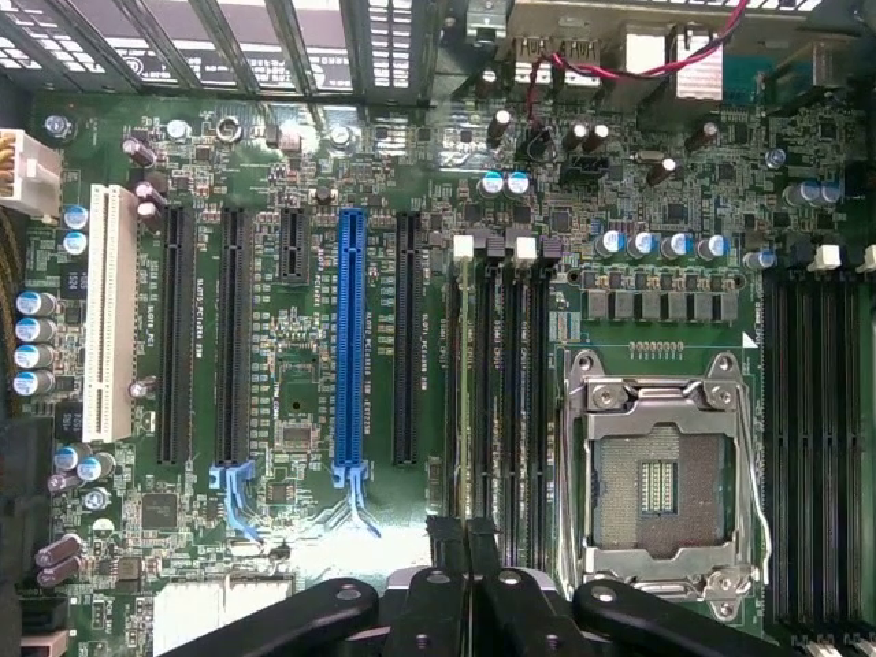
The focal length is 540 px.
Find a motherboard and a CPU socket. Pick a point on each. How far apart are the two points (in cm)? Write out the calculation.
Motherboard: at (318, 329), depth: about 19.9 cm
CPU socket: at (659, 496), depth: about 20.5 cm
Offset in the image plane: about 14.4 cm
Depth offset = 20.5 - 19.9 = 0.6 cm
Distance = sqrt(offset in the image plane^2 + depth offset^2) = sqrt(14.4^2 + 0.6^2) = 14.4 cm
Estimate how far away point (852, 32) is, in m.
0.187
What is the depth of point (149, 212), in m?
0.184
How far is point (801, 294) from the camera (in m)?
0.212
